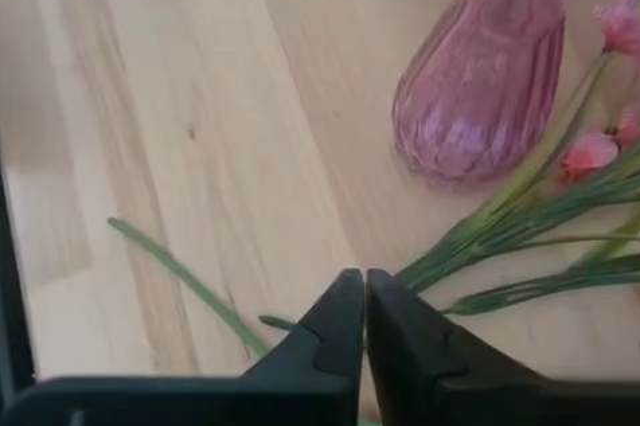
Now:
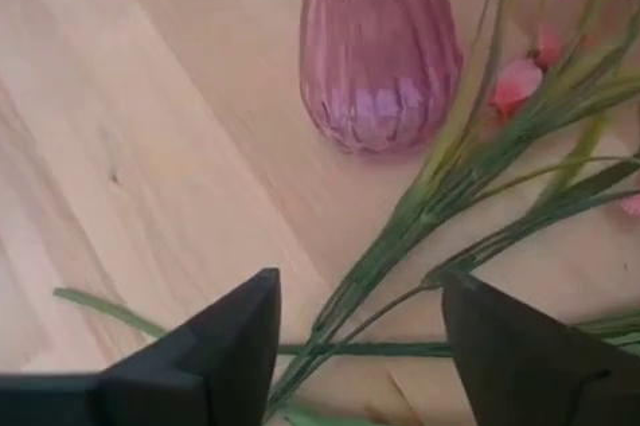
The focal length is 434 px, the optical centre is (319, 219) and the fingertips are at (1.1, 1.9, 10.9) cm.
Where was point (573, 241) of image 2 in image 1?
[600, 308]
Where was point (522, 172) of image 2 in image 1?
[570, 233]
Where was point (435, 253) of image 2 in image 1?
[472, 282]
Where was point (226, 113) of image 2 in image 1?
[313, 106]
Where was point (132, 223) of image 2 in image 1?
[197, 179]
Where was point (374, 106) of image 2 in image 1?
[465, 137]
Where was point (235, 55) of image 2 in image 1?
[337, 56]
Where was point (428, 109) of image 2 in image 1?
[509, 153]
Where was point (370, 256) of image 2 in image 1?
[415, 268]
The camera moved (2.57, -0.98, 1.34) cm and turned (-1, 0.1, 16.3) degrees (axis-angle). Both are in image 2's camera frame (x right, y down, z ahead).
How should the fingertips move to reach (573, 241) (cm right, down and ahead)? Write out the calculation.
Same point in image 1: (600, 308)
Lens distortion: small
Without the rotation = (600, 308) rotated by (1, -0.1, -16.3) degrees = (611, 218)
Parallax in x = 611 - 573 = 38 px
Pixels from centre = 611 - 319 = 292 px
Depth = (focal length * move right - pixels from centre * move ahead) / parallax = (434 * 2.57 - 292 * 1.34) / 38 = (1115.38 - 391.28) / 38 = 724.1 / 38 = 19.1 cm
Right of the camera = (x - centre x) * depth / focal length = (573 - 319) * 19.1 / 434 = 11.2 cm
Down from the camera = (y - centre y) * depth / focal length = (241 - 219) * 19.1 / 434 = 1.0 cm
From the fingertips = (right, down, depth) - fingertips = (11.2, 1.0, 19.1) - (1.1, 1.9, 10.9) = (10.1, -0.9, 8.2) cm
Would closing now pinch that exact spot? no
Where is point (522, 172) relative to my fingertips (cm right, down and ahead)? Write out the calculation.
Same point in image 1: (570, 233)
Lens distortion: small
Without the rotation = (570, 233) rotated by (1, -0.1, -16.3) degrees = (562, 155)
Parallax in x = 562 - 522 = 40 px
Pixels from centre = 562 - 319 = 243 px
Depth = (focal length * move right - pixels from centre * move ahead) / parallax = (434 * 2.57 - 243 * 1.34) / 40 = (1115.38 - 325.62) / 40 = 789.76 / 40 = 19.7 cm
Right of the camera = (x - centre x) * depth / focal length = (522 - 319) * 19.7 / 434 = 9.2 cm
Down from the camera = (y - centre y) * depth / focal length = (172 - 219) * 19.7 / 434 = -2.1 cm
From the fingertips = (right, down, depth) - fingertips = (9.2, -2.1, 19.7) - (1.1, 1.9, 10.9) = (8.1, -4.0, 8.8) cm
Would closing now pinch that exact spot? no
